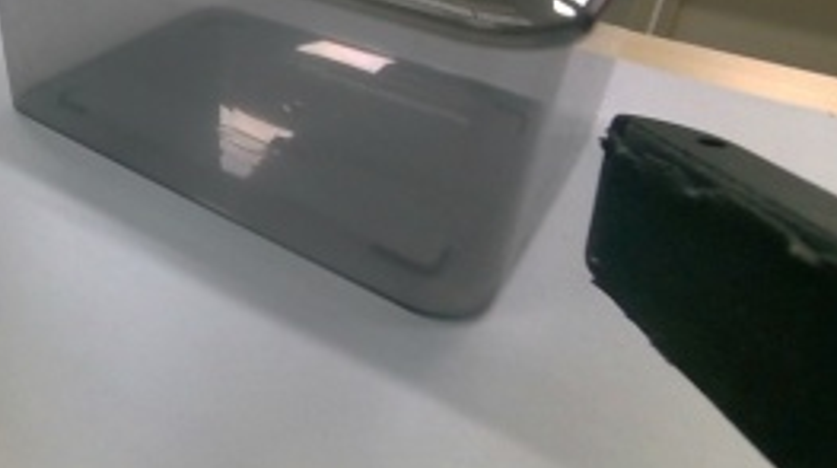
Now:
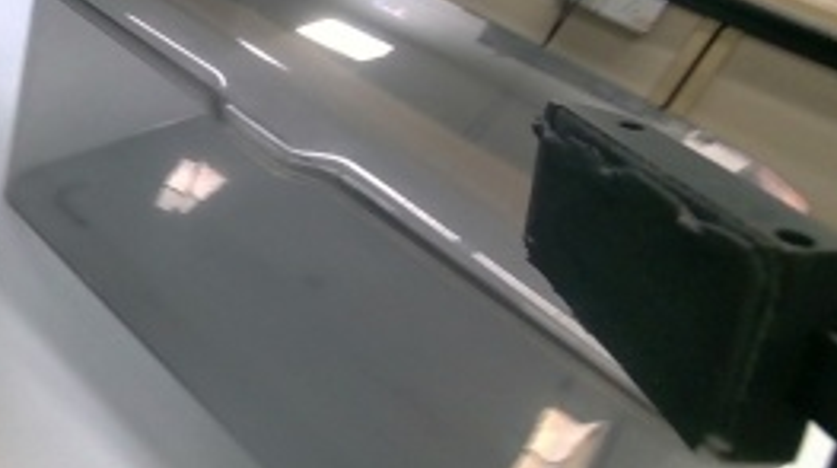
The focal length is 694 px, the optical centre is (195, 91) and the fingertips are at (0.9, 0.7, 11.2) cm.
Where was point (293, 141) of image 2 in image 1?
out of view
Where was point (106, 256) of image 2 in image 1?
[103, 121]
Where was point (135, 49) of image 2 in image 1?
out of view
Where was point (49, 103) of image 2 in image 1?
[23, 8]
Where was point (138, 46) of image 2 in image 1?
out of view
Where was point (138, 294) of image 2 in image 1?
[136, 142]
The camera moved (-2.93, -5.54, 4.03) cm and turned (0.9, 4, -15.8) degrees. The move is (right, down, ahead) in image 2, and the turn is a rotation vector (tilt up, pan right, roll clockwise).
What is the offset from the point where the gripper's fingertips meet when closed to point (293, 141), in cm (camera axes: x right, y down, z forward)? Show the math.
Match in image 1: out of view, so can't triangulate
Depth ~ 17.4 cm
Right of the camera = (x - centre x) * depth / focal length = (293 - 195) * 17.4 / 694 = 2.5 cm
Down from the camera = (y - centre y) * depth / focal length = (141 - 91) * 17.4 / 694 = 1.3 cm
From the fingertips = (right, down, depth) - fingertips = (2.5, 1.3, 17.4) - (0.9, 0.7, 11.2) = (1.6, 0.6, 6.2) cm
Is that point where the fingertips would close? no
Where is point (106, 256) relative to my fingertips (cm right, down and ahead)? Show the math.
Match in image 1: (103, 121)
Lens distortion: small
Without the rotation = (103, 121) rotated by (-0.9, -4, 15.8) degrees = (47, 99)
Parallax in y = 99 - 256 = -157 px
Pixels from centre = 99 - 91 = 8 px
Depth = (focal length * move down - pixels from centre * move ahead) / parallax = (694 * (-5.54) - 8 * 4.03) / (-157) = (-3844.76 - 32.24) / (-157) = -3877 / (-157) = 24.7 cm
Right of the camera = (x - centre x) * depth / focal length = (106 - 195) * 24.7 / 694 = -3.2 cm
Down from the camera = (y - centre y) * depth / focal length = (256 - 91) * 24.7 / 694 = 5.9 cm
From the fingertips = (right, down, depth) - fingertips = (-3.2, 5.9, 24.7) - (0.9, 0.7, 11.2) = (-4.1, 5.2, 13.5) cm
Is that point where the fingertips would close? no
